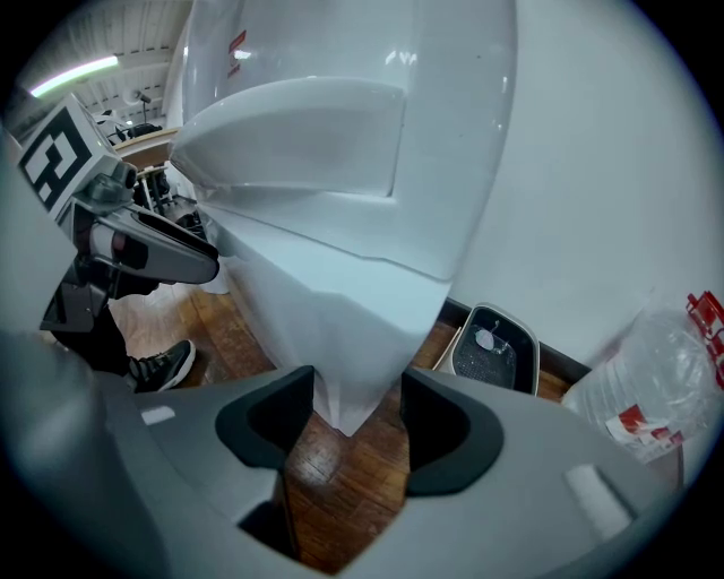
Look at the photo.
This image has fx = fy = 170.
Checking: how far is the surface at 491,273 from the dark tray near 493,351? 17.9 cm
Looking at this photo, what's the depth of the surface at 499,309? 34.7 cm
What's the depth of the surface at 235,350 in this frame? 34.2 cm
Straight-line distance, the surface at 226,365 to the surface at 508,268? 68.0 cm
